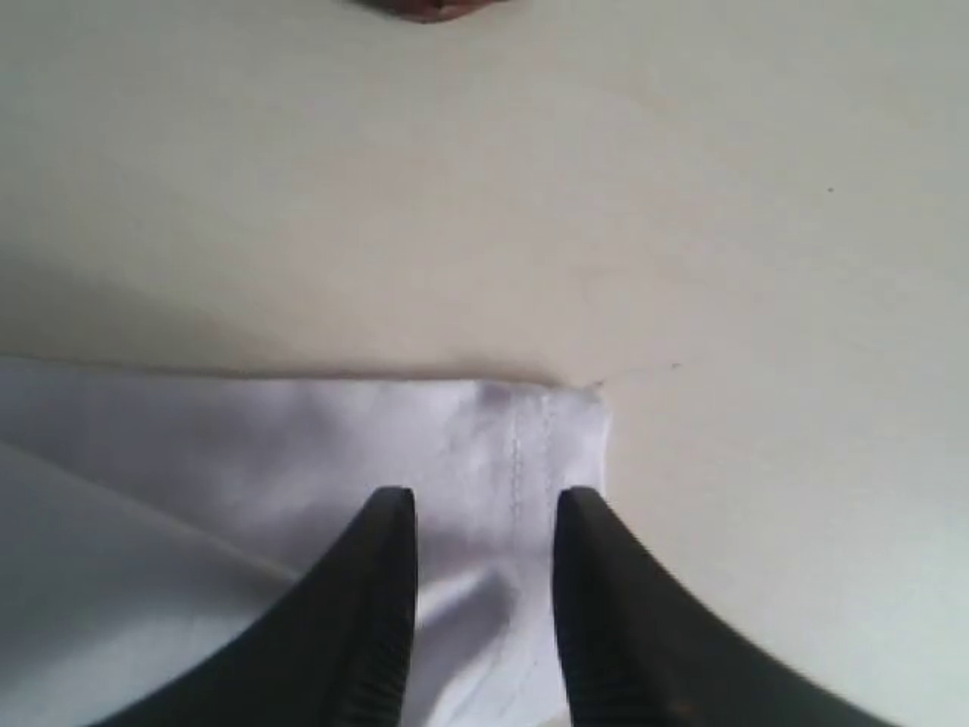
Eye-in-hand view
1. Is the stitched hem @ x=523, y=439 left or right of the gripper, and by how much? A rough figure will do.
Right by 0.01 m
2. How much does the wrist need to advance for the fingertips to be even with the stitched hem @ x=523, y=439? A rough figure will do.
0.04 m
